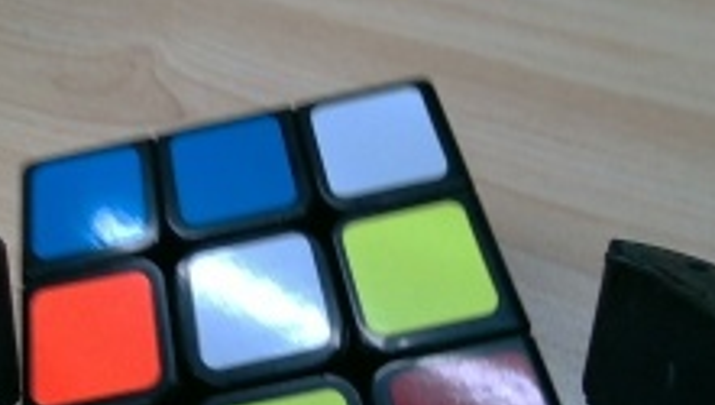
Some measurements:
| further back: the point at (x=208, y=140) or the point at (x=169, y=82) | The point at (x=169, y=82) |
| the point at (x=480, y=244)–the point at (x=431, y=37) distance | 10.5cm |
| Euclidean distance the point at (x=512, y=111) to the point at (x=464, y=225) | 8.6cm |
| point-to-point distance the point at (x=169, y=82)–the point at (x=192, y=115) | 1.3cm |
| the point at (x=464, y=225) distance from lens | 8.5cm |
| the point at (x=431, y=37) behind the point at (x=480, y=244) (depth) | 9.5cm |
| the point at (x=512, y=111) distance to camera | 16.5cm |
